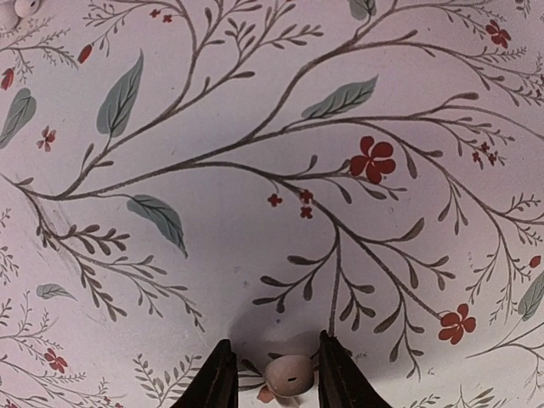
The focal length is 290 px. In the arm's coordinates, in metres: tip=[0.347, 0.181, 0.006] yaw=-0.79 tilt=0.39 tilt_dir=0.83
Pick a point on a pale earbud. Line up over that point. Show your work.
Pale earbud: at (289, 376)
Going straight down, the gripper lands at: (276, 349)
Gap right in the picture ≈ 0.005 m
Gap up in the picture ≈ -0.008 m
Picture right, in the arm's axes = (cos(yaw), sin(yaw)) = (cos(-0.79), sin(-0.79)) = (0.704, -0.710)
Picture up, in the arm's axes = (-sin(yaw), cos(yaw)) = (0.710, 0.704)
Move = gap right × picture right + gap up × picture up = 0.005 × (0.704, -0.710) + (-0.008) × (0.710, 0.704) = (-0.002, -0.009) m
New position = tip + move = (0.347, 0.181) + (-0.002, -0.009) = (0.345, 0.172) m
Distance to move = √((-0.002)² + (-0.009)²) = 0.009 m
Lined up before moving (within 0.02 m)? 0.009 < 0.02, so yes
